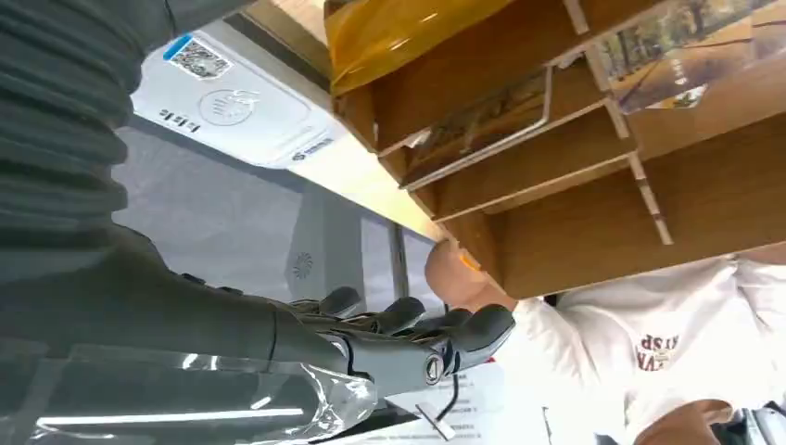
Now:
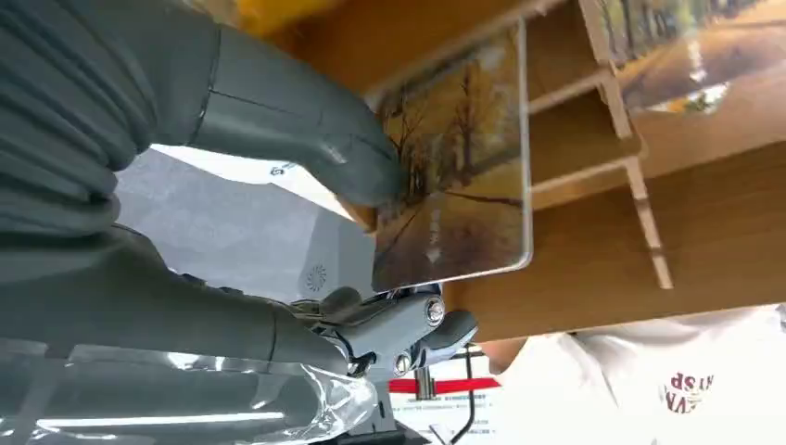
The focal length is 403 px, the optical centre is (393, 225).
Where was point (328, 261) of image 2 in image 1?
[314, 249]
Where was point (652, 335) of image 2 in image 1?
[623, 302]
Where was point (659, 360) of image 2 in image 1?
[630, 324]
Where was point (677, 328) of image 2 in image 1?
[645, 295]
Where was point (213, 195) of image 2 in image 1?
[192, 186]
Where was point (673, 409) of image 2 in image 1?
[643, 367]
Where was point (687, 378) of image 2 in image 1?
[655, 339]
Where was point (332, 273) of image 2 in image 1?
[318, 261]
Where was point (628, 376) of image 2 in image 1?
[604, 340]
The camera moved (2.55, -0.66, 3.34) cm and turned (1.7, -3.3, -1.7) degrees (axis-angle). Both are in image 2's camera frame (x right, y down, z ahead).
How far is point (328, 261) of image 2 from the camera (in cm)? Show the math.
In image 1: (314, 249)
Lens distortion: small
With the camera's turn undone = (314, 249) rotated by (-1.7, 3.3, 1.7) degrees = (337, 259)
Shift in x = 337 − 328 = 9 px, too small to triangulate
Depth by eye ≈ 135.0 cm
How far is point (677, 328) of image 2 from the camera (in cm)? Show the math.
In image 1: (645, 295)
Lens distortion: small
With the camera's turn undone = (645, 295) rotated by (-1.7, 3.3, 1.7) degrees = (678, 319)
Shift in y = 319 − 328 = -9 px, too small to triangulate
Depth by eye ≈ 60.9 cm
